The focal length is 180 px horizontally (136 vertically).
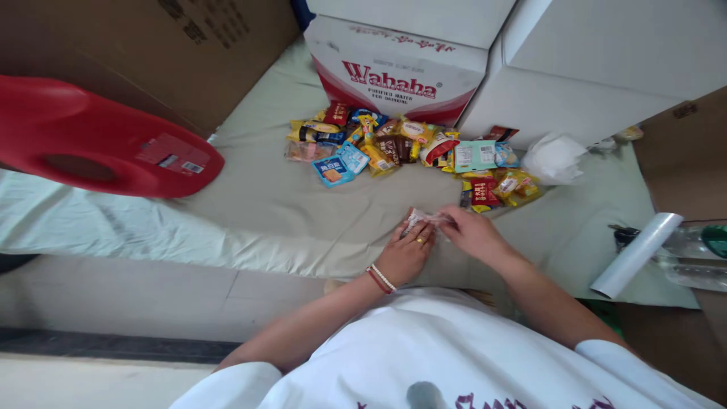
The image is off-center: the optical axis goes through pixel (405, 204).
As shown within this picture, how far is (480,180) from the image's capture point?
44.4 cm

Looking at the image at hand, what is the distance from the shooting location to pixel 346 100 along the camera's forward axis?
0.443 meters

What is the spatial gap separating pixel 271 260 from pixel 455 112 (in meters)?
0.588

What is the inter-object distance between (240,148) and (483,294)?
2.482 ft

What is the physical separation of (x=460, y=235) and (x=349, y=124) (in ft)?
1.487

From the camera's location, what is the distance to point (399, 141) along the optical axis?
0.431 m

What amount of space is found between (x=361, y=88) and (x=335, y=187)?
298mm

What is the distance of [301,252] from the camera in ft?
1.194

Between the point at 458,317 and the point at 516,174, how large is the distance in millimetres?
407

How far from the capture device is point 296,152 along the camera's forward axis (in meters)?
0.418

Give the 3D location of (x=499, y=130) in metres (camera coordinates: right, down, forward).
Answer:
(0.229, -0.238, 0.437)

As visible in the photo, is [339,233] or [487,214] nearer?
[339,233]

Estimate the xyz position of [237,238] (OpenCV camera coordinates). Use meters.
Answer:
(-0.337, 0.090, 0.359)

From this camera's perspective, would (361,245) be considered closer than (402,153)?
Yes

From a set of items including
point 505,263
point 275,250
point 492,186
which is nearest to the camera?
point 505,263

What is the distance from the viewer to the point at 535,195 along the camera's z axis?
452 mm

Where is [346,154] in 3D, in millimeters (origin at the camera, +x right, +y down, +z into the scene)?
(-139, -155, 423)

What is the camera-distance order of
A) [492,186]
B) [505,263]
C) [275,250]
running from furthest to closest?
1. [492,186]
2. [275,250]
3. [505,263]

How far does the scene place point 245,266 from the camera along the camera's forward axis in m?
0.350

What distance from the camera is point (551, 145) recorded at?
43.4 centimetres

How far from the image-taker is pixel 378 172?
1.385 ft

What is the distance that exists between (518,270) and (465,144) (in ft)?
1.209
